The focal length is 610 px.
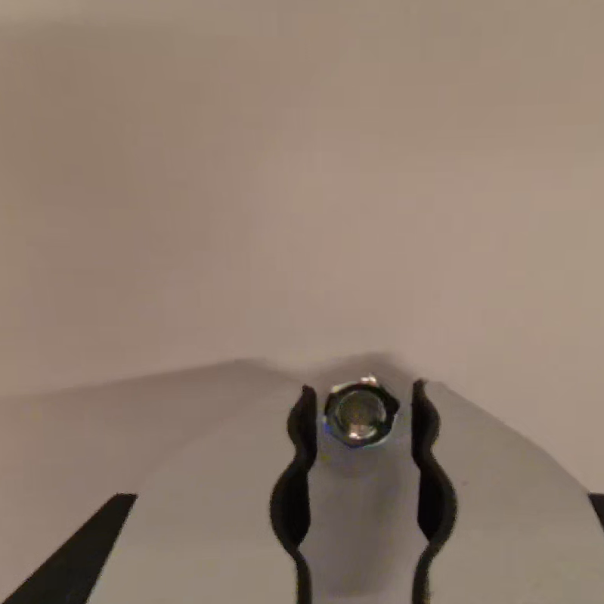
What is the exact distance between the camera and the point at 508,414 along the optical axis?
0.15 meters

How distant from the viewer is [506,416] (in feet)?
0.48

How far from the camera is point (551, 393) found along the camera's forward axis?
0.481 ft

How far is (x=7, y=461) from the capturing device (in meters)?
0.15

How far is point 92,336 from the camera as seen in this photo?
147 millimetres

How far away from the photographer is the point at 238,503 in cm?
9.0

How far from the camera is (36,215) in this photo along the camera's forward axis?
14.5 cm
